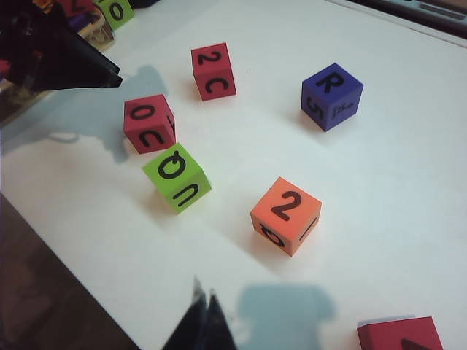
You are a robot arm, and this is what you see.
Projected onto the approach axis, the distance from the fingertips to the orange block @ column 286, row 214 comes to 19.2 centimetres.
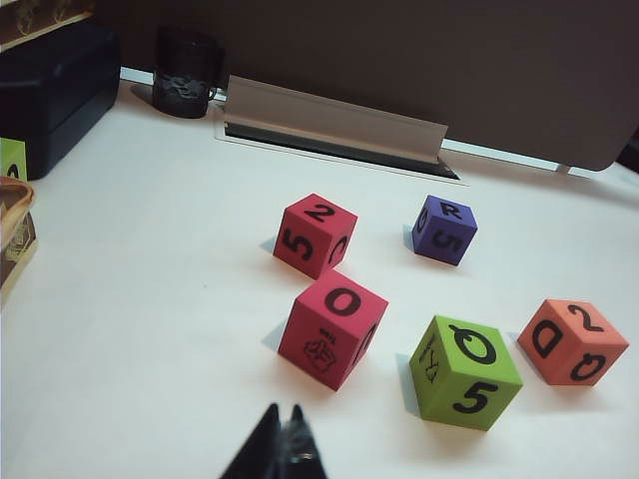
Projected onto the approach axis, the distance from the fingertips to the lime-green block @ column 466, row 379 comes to 14.4 centimetres.
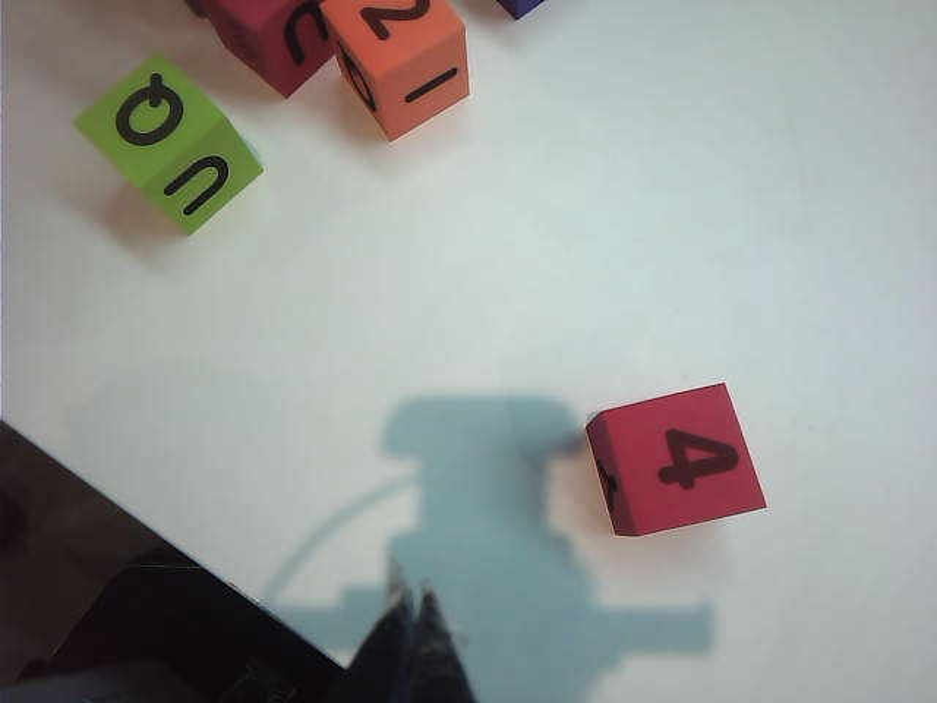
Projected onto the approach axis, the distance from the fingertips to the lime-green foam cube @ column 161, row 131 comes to 24.2 centimetres.
